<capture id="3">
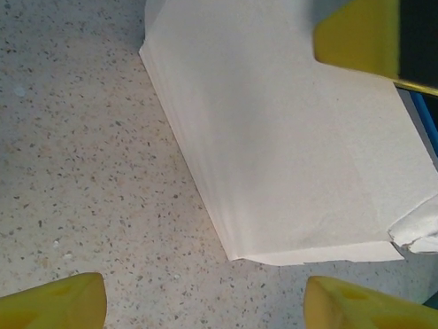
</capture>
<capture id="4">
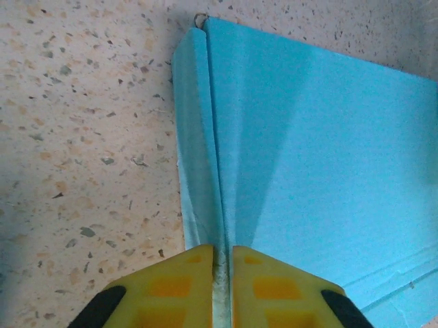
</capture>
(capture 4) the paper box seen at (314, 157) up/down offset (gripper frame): 13 mm up.
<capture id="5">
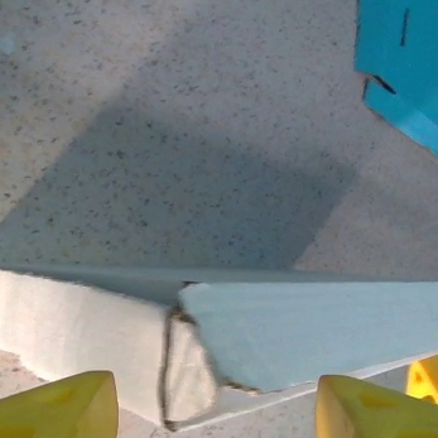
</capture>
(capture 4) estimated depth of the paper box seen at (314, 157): 138 mm.
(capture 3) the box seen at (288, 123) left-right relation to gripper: Right.
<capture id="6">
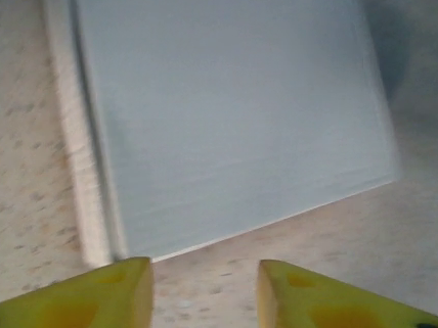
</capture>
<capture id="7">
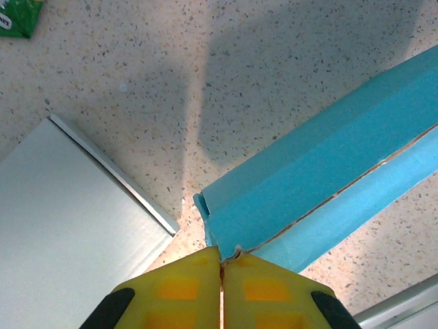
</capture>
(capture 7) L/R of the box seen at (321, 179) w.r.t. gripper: Right.
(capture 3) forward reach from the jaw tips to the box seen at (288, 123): 107 mm.
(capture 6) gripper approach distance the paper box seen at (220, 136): 91 mm.
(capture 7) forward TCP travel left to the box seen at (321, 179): 41 mm.
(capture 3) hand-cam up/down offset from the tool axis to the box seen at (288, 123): 10 mm up.
